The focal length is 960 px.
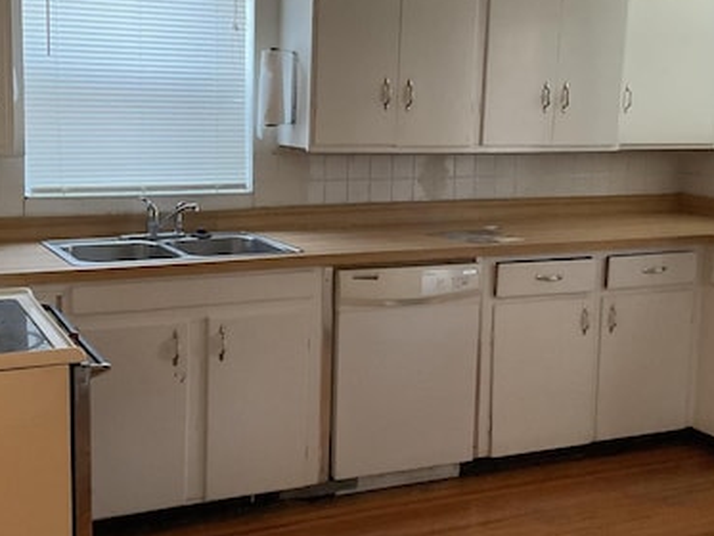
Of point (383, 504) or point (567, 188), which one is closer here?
point (383, 504)

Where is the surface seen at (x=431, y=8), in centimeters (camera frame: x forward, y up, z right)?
(364, 98, 28)

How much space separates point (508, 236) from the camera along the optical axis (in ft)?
12.4

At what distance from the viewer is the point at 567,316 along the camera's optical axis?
376cm

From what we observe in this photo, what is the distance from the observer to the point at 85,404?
6.53 ft

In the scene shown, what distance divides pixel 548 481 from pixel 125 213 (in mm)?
1868

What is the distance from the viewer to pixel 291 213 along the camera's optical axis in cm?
379

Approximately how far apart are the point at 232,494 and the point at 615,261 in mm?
1720

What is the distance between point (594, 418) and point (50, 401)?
2519mm

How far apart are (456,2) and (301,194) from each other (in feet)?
3.10

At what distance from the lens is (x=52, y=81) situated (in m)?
3.31

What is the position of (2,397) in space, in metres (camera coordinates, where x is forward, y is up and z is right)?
(1.90, -0.26, -0.72)

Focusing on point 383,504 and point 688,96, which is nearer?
point 383,504

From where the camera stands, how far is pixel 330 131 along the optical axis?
11.6 feet

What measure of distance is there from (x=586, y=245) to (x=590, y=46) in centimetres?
87

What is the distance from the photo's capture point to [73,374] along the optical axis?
6.44 ft

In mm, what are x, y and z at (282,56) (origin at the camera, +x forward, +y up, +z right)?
(3533, 784, -277)

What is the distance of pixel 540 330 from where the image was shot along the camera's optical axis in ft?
12.2

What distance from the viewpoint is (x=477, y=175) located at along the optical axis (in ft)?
13.8

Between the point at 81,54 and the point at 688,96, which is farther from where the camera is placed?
the point at 688,96

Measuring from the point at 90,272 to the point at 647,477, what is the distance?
2273mm
